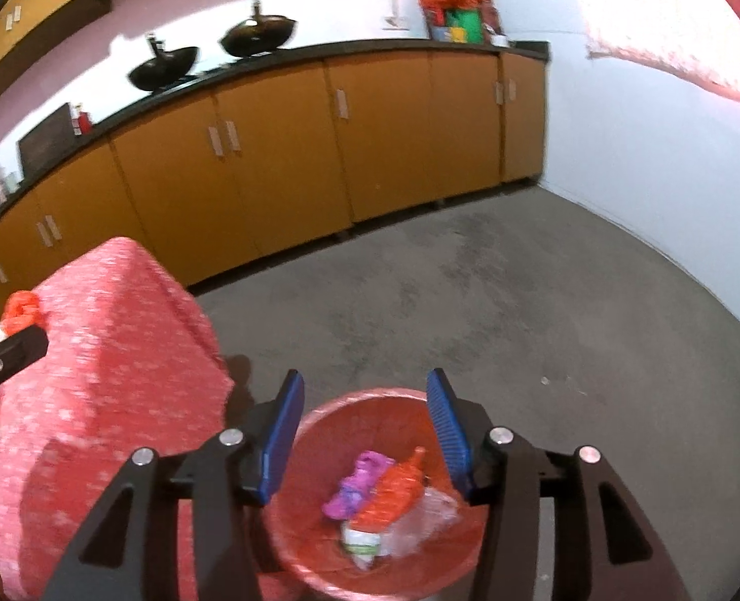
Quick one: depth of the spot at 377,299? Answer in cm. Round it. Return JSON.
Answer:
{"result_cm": 97}
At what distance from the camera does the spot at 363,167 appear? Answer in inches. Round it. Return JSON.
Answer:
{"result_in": 43}
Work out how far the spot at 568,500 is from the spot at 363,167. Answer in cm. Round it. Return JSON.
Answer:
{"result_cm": 119}
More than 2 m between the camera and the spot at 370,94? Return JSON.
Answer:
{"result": false}
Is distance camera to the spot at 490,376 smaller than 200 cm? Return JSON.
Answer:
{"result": true}
